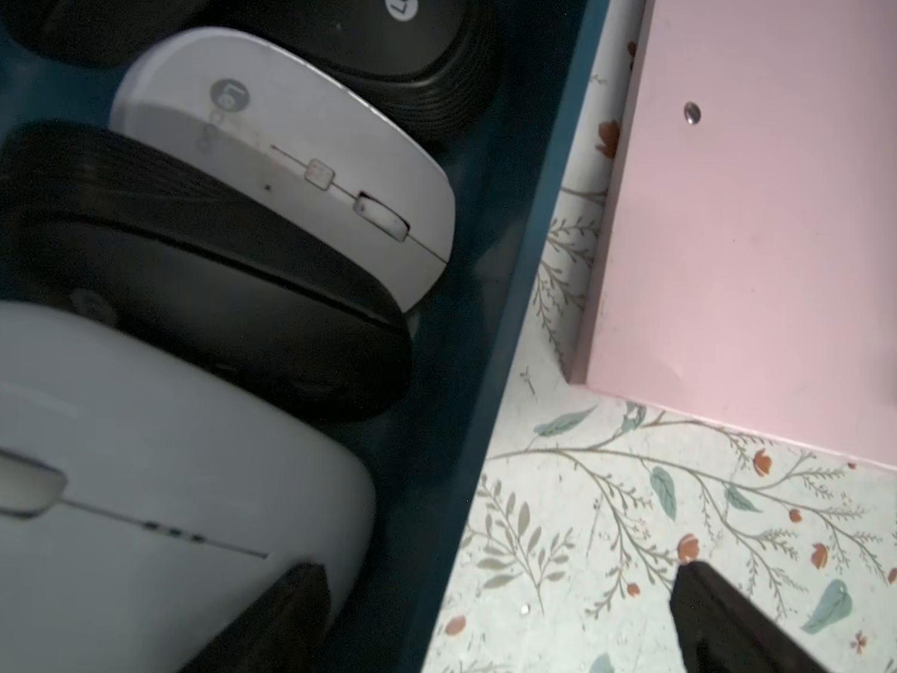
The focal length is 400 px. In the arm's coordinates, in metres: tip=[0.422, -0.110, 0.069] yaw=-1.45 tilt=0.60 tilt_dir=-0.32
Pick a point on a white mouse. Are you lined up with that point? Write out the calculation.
White mouse: at (110, 494)
Where the gripper would land if lowered straight down: (463, 529)
Offset right in the image ≈ -0.071 m
Offset up in the image ≈ 0.026 m
Image right, in the arm's axes = (cos(yaw), sin(yaw)) = (cos(-1.45), sin(-1.45)) = (0.121, -0.993)
Image up, in the arm's axes = (-sin(yaw), cos(yaw)) = (0.993, 0.121)
Move = offset right × image right + offset up × image up = -0.071 × (0.121, -0.993) + 0.026 × (0.993, 0.121) = (0.017, 0.074) m
Goal = tip + move = (0.422, -0.110) + (0.017, 0.074) = (0.439, -0.036) m
Length of the move = √(0.017² + 0.074²) = 0.076 m
Lined up (within 0.02 m)? 0.076 ≥ 0.02, so no
